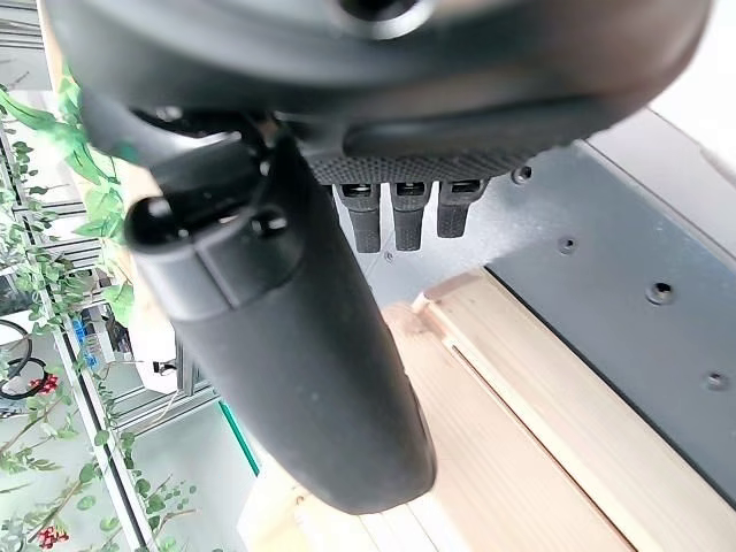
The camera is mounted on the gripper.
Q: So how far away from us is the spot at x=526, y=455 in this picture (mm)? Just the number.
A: 175
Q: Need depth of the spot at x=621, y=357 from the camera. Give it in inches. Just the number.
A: 7.3
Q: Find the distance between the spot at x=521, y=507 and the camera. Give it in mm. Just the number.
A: 160
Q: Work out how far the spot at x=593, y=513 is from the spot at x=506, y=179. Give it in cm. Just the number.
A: 17.9
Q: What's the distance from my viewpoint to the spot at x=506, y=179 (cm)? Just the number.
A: 20.5
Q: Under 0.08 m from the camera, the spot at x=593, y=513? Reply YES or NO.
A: NO
